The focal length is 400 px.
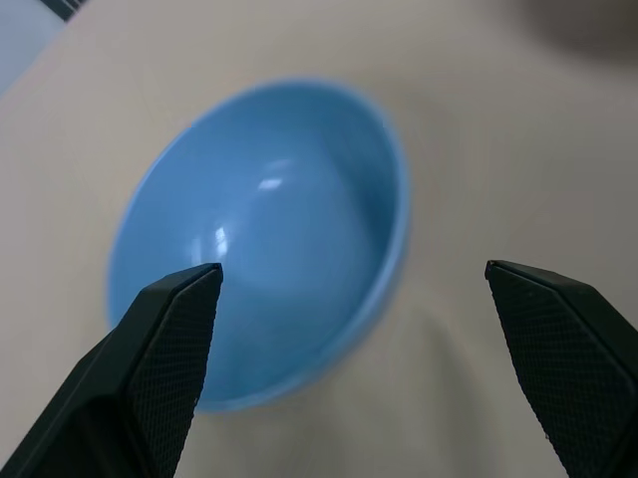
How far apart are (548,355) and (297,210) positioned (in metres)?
0.149

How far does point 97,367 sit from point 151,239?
0.156 m

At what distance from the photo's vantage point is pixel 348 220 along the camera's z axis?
0.618 ft

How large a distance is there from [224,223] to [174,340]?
0.499 ft

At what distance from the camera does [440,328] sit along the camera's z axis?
15.6cm

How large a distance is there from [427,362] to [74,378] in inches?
4.99

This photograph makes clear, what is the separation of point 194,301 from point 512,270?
0.237 ft

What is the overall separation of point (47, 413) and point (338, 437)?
0.121 meters

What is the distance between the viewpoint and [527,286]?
8.4 cm

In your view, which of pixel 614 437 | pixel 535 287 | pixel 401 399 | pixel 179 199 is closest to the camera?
pixel 614 437

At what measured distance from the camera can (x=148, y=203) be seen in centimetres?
20.7

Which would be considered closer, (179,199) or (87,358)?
(87,358)

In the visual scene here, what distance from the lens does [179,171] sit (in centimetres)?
21.1

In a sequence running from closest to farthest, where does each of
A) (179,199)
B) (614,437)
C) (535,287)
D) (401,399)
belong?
(614,437) → (535,287) → (401,399) → (179,199)

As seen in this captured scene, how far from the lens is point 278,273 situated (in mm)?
197

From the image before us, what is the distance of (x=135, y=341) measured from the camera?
0.210 feet

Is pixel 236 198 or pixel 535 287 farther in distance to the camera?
pixel 236 198

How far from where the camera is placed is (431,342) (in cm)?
15.6

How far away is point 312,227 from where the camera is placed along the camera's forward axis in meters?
0.200

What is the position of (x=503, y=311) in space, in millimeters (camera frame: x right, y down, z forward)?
(45, 17, 95)

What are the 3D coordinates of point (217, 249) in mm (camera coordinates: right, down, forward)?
(-55, 5, 216)

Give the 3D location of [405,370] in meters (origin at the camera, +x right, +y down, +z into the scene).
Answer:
(0.034, 0.052, 0.156)

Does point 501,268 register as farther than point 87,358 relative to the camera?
Yes
